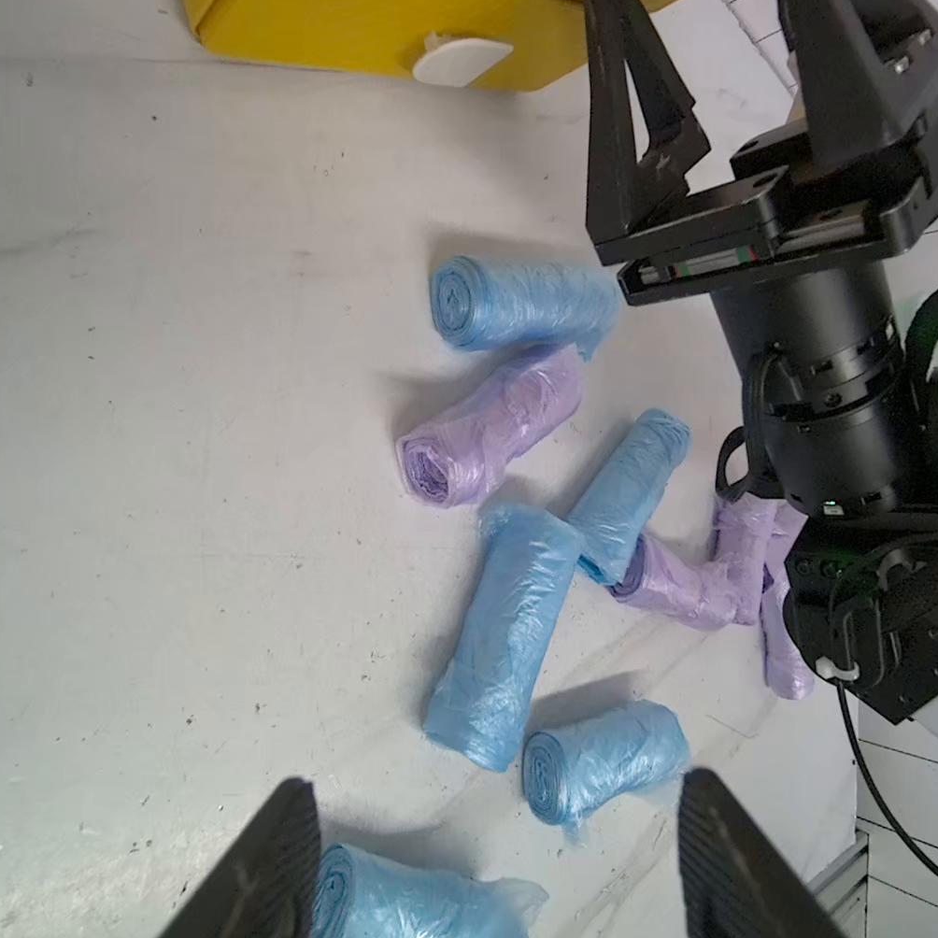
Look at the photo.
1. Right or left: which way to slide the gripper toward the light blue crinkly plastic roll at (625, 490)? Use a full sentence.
The lateral correction needed for the light blue crinkly plastic roll at (625, 490) is to the right.
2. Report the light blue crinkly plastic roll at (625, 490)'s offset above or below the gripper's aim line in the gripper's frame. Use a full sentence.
In the gripper's frame, the vertical correction needed to align with the light blue crinkly plastic roll at (625, 490) is 3.8 inches down.
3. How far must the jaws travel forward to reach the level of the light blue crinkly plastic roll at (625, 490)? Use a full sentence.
Counting only the direction the gripper points, the light blue crinkly plastic roll at (625, 490) is ahead of the jaw tips by 9.6 inches.
